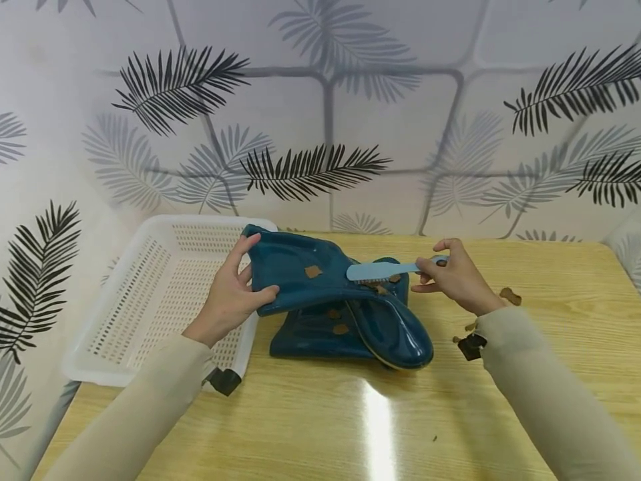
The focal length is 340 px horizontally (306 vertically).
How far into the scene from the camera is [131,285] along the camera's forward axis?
0.628 metres

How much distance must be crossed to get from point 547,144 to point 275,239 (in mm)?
477

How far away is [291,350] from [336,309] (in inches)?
4.48

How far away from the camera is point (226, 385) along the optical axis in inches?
16.77

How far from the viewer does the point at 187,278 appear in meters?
0.725

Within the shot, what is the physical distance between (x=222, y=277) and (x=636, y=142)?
68.0 centimetres

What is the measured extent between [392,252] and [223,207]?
1.240 ft

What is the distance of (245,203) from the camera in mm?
716

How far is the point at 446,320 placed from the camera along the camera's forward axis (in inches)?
24.21

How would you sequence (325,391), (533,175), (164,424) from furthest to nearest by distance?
(533,175)
(325,391)
(164,424)

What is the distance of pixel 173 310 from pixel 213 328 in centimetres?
32.4

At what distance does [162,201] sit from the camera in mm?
735

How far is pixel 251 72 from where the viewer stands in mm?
491

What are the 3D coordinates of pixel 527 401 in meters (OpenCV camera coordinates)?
(0.214, 0.184, 0.355)

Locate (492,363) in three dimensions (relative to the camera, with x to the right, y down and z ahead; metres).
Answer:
(0.205, 0.163, 0.410)

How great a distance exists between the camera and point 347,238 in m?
0.766

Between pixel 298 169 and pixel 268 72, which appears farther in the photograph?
pixel 298 169

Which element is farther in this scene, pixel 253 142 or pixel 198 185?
pixel 198 185

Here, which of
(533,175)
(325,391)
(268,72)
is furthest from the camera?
(533,175)

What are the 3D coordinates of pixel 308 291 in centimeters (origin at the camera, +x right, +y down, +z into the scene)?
(-1.7, 7.8, 47.7)

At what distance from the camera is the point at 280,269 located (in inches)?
19.98

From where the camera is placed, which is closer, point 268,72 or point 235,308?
point 235,308

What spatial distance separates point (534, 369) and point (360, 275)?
276 mm
